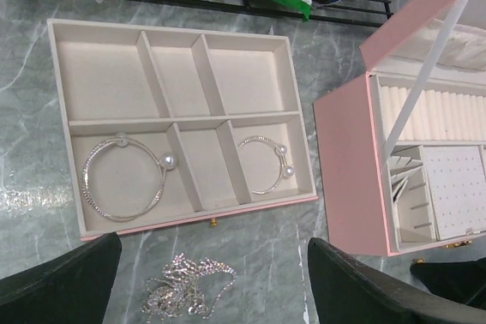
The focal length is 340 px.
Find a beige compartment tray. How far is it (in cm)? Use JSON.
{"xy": [177, 116], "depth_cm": 30.7}
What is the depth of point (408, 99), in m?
0.271
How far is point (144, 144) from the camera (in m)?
0.291
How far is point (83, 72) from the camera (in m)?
0.275
